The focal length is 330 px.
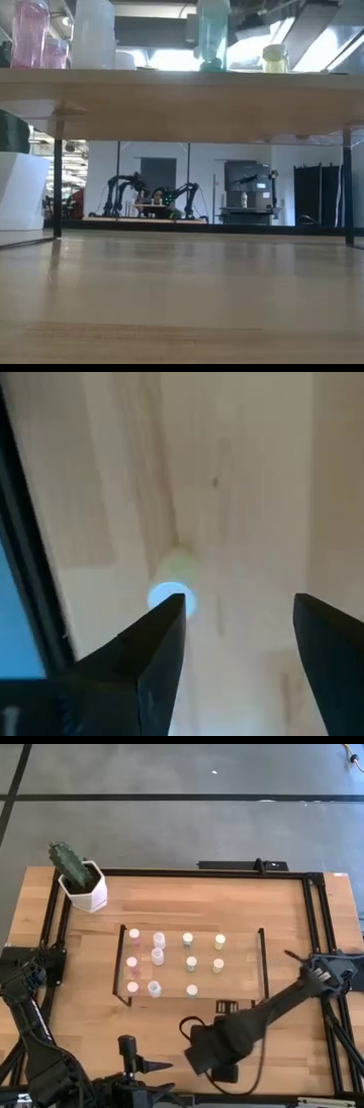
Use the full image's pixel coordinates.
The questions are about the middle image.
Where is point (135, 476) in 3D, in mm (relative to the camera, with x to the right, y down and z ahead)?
(-30, -51, 219)

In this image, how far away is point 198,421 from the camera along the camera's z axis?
0.202 meters

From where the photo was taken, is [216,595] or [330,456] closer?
[330,456]

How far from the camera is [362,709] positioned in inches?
2.70

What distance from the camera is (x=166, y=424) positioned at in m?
0.205

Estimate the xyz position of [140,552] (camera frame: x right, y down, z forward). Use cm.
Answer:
(-2.9, -0.1, 23.9)

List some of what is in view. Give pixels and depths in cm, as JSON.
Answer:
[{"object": "black frame rail", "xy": [28, 564], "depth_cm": 24.6}]

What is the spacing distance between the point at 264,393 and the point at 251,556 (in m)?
0.106

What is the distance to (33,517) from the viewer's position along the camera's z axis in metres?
0.237

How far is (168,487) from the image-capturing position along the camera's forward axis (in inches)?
8.63

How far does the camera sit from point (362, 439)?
196 mm

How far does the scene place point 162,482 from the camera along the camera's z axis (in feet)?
0.717

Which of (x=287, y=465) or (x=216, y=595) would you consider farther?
(x=216, y=595)

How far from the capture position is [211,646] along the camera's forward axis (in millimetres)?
264

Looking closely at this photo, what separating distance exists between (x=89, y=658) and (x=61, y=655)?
23.3cm

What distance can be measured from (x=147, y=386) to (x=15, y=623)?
1282mm

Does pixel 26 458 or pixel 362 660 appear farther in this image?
pixel 26 458

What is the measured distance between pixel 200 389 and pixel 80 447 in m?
0.084
